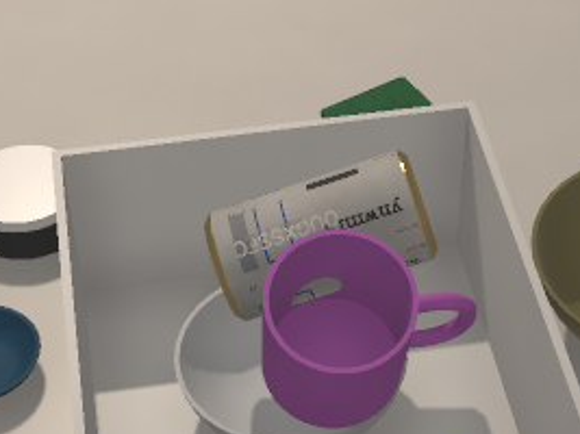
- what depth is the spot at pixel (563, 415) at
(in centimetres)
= 82.0
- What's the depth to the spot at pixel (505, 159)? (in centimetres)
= 111.0
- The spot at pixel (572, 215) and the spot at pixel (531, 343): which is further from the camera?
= spot at pixel (572, 215)
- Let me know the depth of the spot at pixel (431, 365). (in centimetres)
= 96.9
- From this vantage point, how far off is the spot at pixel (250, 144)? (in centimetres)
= 95.9
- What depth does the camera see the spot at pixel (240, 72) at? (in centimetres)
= 118.6
